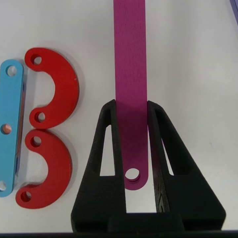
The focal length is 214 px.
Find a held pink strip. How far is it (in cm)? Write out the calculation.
Position in the image: (130, 66)
Opposite edges: (115, 95), (147, 94)
Apparent size = √((147 - 115)² + (95 - 94)²) = 32 px
Actual size ≈ 1.8 cm
Depth = focal length · actual size / apparent size = 214 · 1.8 / 32 = 12.0 cm
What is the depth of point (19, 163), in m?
0.20
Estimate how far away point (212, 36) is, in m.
0.20
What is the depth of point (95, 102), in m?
0.20
